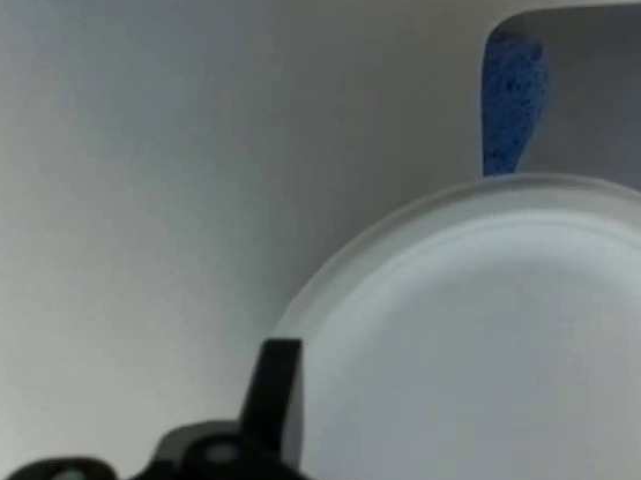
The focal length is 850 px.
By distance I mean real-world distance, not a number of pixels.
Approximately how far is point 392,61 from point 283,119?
0.046 m

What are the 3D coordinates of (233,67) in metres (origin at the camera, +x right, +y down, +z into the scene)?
(-0.031, -0.063, 0.318)

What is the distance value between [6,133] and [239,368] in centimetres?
12.6

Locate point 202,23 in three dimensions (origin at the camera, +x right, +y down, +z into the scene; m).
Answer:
(-0.042, -0.078, 0.313)

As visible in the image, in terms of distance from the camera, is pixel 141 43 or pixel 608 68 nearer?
pixel 141 43

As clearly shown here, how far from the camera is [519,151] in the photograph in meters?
0.339

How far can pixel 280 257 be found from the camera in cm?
33.9

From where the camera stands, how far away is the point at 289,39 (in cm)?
31.8

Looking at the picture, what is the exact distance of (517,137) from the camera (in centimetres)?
33.8

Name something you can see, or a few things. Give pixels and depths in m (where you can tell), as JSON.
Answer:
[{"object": "plate", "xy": [538, 366]}, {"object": "blue sponge", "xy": [516, 94], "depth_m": 0.333}]

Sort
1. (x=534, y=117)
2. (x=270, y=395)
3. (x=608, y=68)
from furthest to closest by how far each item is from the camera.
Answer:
(x=608, y=68) → (x=534, y=117) → (x=270, y=395)

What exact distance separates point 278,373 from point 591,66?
0.316 m

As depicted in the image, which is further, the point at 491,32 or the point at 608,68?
the point at 608,68

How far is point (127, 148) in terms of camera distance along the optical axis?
321 mm

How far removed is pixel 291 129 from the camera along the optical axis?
12.86 inches

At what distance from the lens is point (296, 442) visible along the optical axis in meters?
0.142

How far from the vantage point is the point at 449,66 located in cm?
32.6

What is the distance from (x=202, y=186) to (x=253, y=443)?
0.217 metres
